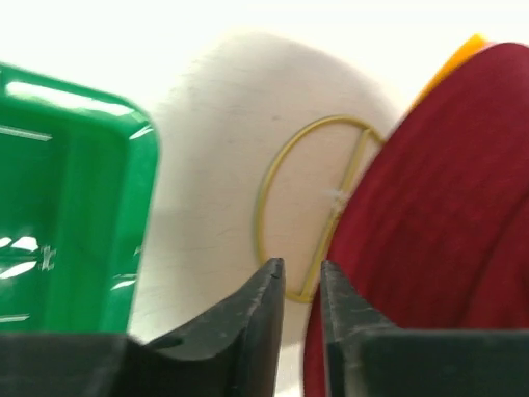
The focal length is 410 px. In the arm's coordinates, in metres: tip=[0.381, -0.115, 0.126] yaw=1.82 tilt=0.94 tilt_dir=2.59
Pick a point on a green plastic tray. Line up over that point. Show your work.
Green plastic tray: pixel (64, 201)
Spot straight below the gripper: (171, 214)
Error right in the picture ≈ -0.053 m
Error up in the picture ≈ 0.019 m
Picture right, in the arm's axes = (cos(yaw), sin(yaw)) = (cos(1.82), sin(1.82)) = (-0.247, 0.969)
Picture up, in the arm's axes = (-sin(yaw), cos(yaw)) = (-0.969, -0.247)
Move = error right * picture right + error up * picture up = -0.053 * (-0.247, 0.969) + 0.019 * (-0.969, -0.247) = (-0.005, -0.056) m
Target = tip + move = (0.381, -0.115) + (-0.005, -0.056) = (0.376, -0.171) m
Distance to move = sqrt((-0.005)^2 + (-0.056)^2) = 0.056 m
Lined up before the move (within 0.02 m)? 0.056 >= 0.02, so no
